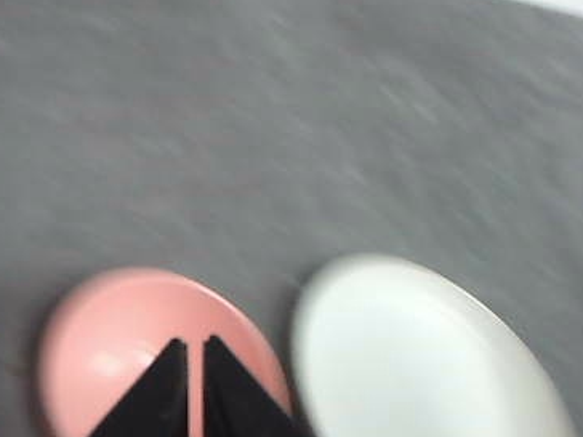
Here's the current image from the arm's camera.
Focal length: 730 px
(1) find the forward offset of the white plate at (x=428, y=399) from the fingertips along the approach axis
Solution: Around 290 mm forward.
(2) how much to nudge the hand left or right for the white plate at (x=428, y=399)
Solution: My estimate is 150 mm right.
